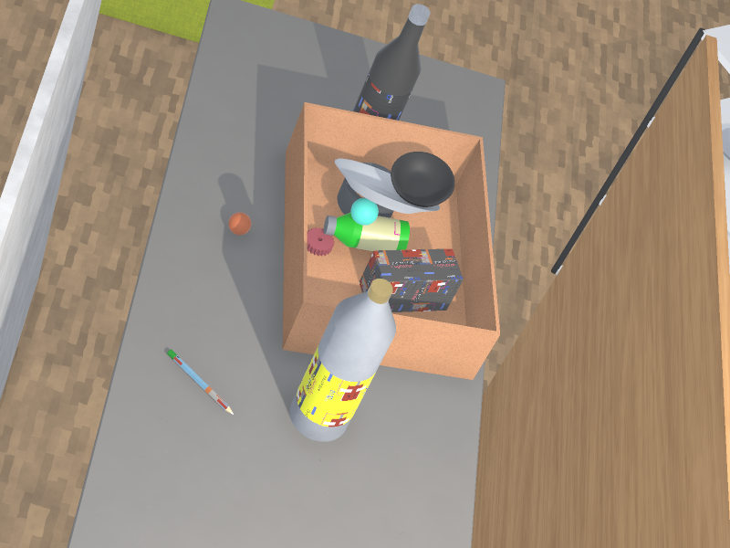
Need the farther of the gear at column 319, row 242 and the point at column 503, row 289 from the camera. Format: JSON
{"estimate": "point at column 503, row 289"}
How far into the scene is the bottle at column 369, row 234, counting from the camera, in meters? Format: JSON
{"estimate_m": 2.52}
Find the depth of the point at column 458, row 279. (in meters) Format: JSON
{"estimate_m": 2.48}
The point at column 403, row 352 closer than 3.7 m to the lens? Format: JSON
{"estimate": true}
